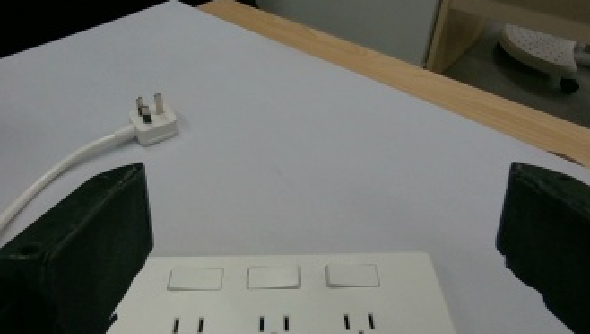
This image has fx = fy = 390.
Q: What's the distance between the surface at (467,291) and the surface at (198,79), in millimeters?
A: approximately 322 millimeters
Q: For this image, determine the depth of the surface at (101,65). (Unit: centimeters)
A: approximately 43.7 centimeters
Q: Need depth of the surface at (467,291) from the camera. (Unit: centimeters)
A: approximately 24.3 centimeters
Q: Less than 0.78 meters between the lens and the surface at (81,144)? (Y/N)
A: Y
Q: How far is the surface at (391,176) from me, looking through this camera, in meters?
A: approximately 0.314 meters
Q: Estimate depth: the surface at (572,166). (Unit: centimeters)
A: approximately 32.8 centimeters
